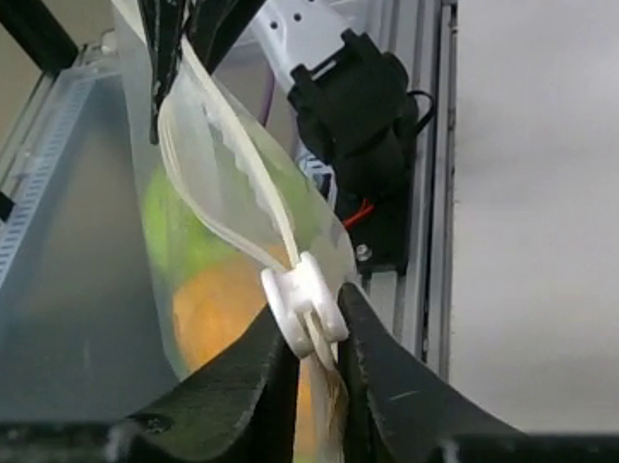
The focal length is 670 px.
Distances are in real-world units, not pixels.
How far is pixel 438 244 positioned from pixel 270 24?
22.6cm

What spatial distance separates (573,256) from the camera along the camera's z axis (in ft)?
1.686

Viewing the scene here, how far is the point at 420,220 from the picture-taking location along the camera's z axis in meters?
0.583

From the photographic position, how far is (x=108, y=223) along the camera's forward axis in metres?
0.741

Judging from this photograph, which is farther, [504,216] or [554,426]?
[504,216]

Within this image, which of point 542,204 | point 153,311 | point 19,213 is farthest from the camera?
point 19,213

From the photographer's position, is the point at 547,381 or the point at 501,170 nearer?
the point at 547,381

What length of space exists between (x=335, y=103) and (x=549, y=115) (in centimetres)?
21.5

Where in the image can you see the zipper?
[304, 306]

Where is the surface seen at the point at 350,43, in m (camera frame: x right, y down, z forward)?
(0.030, -0.150, 0.515)

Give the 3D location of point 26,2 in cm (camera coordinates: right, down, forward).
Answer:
(-39.2, -32.0, 91.9)

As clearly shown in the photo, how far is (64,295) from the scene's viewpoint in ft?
2.283

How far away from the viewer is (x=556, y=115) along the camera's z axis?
59.9cm

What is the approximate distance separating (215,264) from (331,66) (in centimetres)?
30.6

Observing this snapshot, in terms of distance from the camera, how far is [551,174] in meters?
0.565

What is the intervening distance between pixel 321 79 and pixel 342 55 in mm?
25

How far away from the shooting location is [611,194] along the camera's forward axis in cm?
53.3

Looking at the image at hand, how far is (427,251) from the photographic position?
1.880 feet
